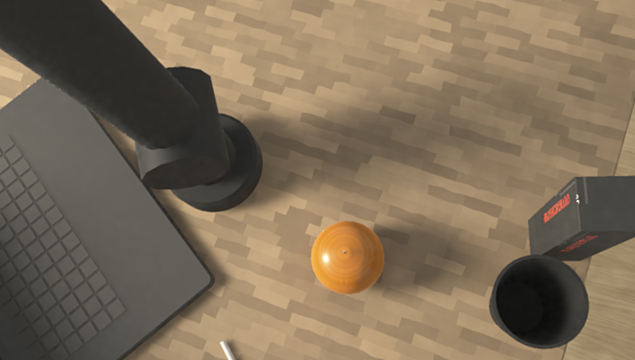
3D distance between the laptop seen at (69,244) and the cup seen at (539,302): 50.3 centimetres
estimated depth of the laptop seen at (69,244): 66.5 centimetres
the box seen at (589,218) range from camera: 44.2 centimetres
